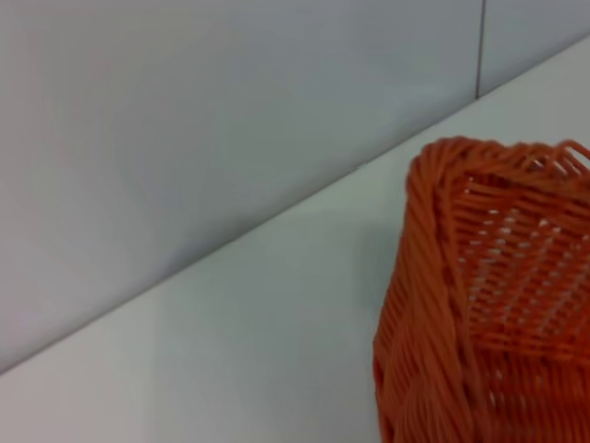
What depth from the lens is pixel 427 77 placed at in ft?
1.390

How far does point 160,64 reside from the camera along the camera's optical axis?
324 millimetres

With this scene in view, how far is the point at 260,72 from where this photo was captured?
0.359 meters

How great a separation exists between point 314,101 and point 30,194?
0.168 m

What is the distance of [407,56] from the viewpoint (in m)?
0.403

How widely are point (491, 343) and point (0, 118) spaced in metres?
0.274

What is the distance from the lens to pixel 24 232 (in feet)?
1.152

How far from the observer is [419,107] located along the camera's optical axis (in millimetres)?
441

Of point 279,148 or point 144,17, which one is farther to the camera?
point 279,148

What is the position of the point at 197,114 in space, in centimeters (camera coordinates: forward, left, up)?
(35.7, 5.3, 5.8)

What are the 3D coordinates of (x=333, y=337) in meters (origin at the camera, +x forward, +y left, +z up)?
(0.377, -0.022, -0.067)

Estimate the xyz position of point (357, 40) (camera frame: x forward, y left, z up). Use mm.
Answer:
(377, -36, 104)

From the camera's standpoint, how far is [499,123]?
43.7 centimetres

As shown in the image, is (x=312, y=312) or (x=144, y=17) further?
(x=312, y=312)

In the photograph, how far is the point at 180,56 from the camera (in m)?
0.327

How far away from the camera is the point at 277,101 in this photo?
379 mm

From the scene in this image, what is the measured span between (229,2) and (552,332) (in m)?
0.242

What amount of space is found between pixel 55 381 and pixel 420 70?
0.293m

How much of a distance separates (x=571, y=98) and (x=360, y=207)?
0.519 ft

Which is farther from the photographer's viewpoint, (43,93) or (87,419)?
(87,419)

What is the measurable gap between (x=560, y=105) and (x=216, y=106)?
232mm
